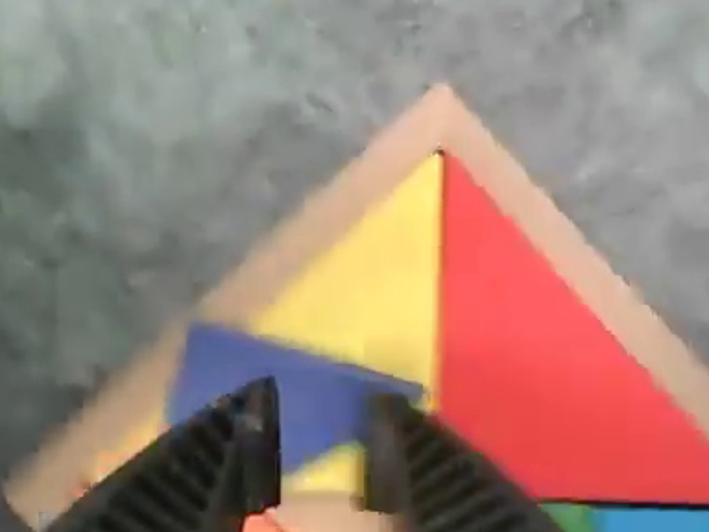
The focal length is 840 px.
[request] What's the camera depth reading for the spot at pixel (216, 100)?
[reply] 178 mm
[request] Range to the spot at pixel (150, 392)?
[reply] 167 mm
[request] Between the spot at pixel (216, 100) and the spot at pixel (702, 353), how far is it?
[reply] 119 mm
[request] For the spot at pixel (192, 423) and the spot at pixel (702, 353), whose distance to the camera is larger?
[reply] the spot at pixel (702, 353)
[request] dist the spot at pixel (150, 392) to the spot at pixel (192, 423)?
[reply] 57 mm
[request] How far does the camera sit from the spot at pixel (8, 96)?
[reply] 174 mm
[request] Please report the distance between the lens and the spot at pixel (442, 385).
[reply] 170 mm
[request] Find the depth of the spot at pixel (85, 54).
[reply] 175 mm
